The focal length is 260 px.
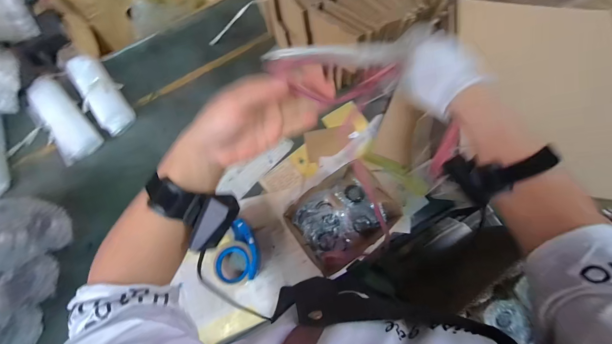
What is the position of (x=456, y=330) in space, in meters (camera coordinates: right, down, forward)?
(0.143, 0.150, 0.251)

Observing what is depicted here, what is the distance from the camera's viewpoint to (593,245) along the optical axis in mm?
244

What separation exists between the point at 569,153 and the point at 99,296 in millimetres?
869

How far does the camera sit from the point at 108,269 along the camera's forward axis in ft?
0.909

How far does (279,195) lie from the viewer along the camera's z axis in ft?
2.100

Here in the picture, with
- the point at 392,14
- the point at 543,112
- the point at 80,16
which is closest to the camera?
the point at 392,14

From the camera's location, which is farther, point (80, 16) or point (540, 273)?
point (80, 16)

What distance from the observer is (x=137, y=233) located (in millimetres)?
293

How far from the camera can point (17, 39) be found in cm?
74.7

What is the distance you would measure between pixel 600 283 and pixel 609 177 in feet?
1.496

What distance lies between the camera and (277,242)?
611 mm

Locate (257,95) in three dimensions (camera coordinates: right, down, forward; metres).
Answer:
(-0.047, -0.074, 0.256)

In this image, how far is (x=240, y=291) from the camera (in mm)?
588

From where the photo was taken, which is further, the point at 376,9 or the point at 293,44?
the point at 293,44

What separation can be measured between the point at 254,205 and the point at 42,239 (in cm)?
45.4

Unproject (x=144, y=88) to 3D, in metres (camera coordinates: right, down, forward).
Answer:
(-0.504, -0.260, 0.822)

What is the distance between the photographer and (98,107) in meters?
0.668

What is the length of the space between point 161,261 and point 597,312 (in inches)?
17.03

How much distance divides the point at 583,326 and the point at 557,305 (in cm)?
2.2

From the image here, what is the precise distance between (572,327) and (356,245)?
1.262ft

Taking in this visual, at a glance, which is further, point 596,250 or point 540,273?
point 540,273

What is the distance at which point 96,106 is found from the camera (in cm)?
66.7

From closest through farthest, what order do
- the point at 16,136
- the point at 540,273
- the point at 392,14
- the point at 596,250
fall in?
1. the point at 596,250
2. the point at 540,273
3. the point at 392,14
4. the point at 16,136
